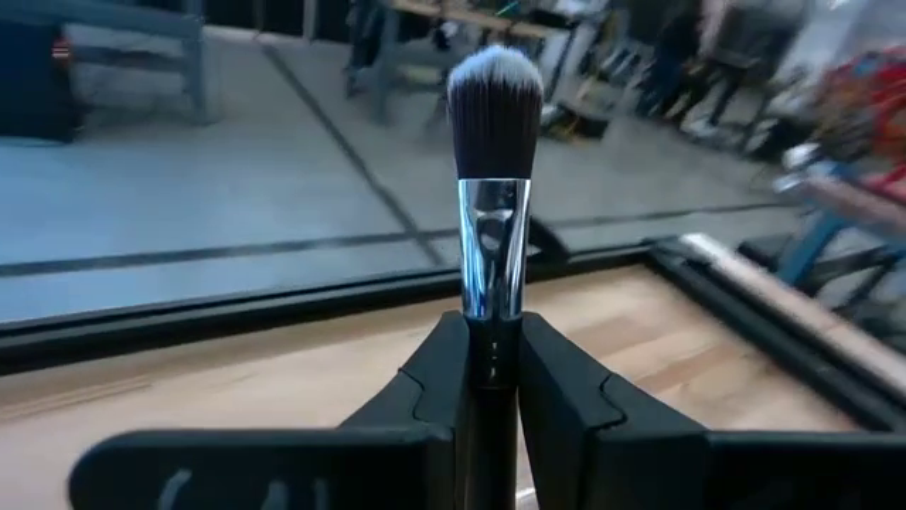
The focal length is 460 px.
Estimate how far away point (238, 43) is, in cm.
387.8
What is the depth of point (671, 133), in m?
4.746
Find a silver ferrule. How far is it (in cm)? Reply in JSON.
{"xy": [491, 197], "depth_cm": 9.2}
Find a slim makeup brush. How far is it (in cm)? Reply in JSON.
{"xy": [496, 91], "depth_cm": 8.8}
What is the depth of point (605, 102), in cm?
441.5
